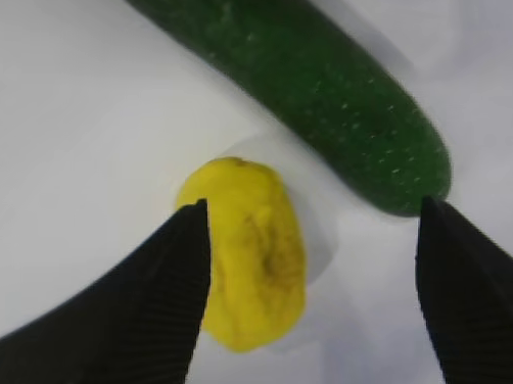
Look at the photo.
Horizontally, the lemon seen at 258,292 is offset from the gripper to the left.
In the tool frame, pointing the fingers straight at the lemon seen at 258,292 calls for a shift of 0.02 m to the left and 0.05 m down.
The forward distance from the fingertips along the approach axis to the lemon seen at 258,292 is 0.03 m.
